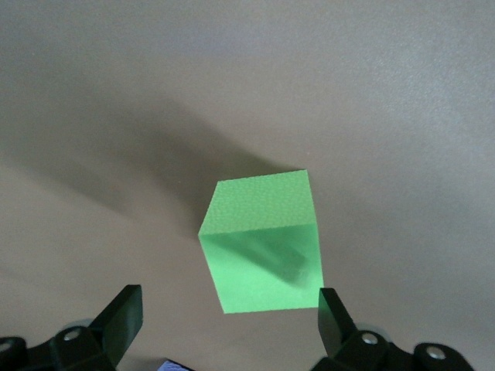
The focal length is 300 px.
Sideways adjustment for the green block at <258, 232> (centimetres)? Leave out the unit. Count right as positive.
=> +1.4
